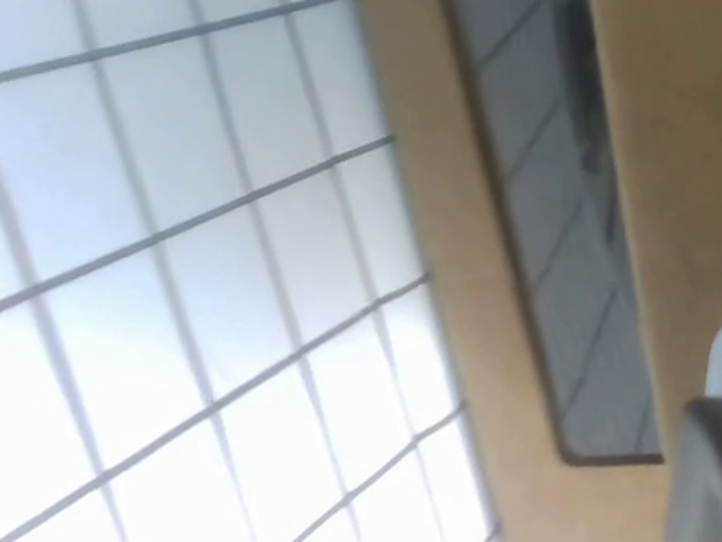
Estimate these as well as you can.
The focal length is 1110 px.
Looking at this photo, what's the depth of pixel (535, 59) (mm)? Around 333 millimetres
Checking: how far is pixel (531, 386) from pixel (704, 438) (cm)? Around 26.1 centimetres
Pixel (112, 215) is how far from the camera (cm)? Around 28.0 centimetres
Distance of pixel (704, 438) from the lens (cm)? Around 10.8 centimetres
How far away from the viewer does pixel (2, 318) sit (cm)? Around 25.3 centimetres
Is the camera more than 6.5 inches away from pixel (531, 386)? Yes
